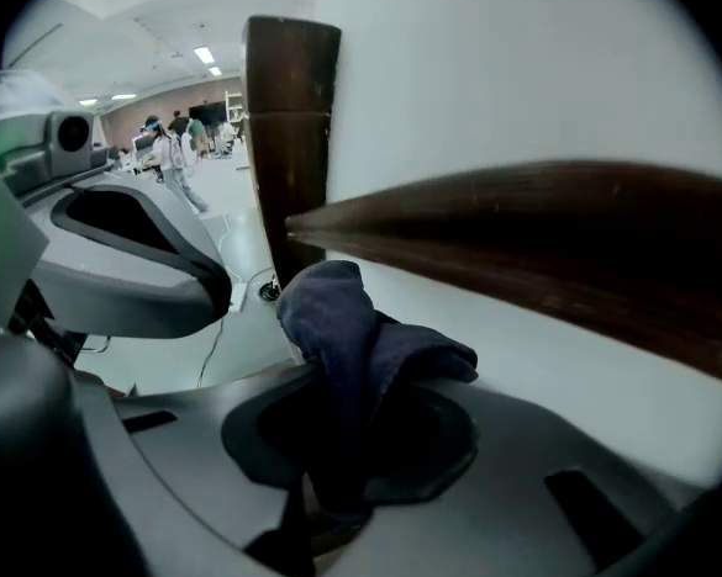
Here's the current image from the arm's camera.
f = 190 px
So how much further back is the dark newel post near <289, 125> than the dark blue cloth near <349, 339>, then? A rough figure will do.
The dark newel post near <289, 125> is 6 in farther back.
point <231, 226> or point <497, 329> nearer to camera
point <497, 329>
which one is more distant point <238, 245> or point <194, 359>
Point <238, 245> sits farther back.
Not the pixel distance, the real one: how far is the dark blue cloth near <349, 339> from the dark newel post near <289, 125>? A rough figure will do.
Roughly 14 in in a straight line.
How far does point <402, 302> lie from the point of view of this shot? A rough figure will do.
10 in or so.
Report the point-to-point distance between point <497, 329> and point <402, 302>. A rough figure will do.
I get 5 in.
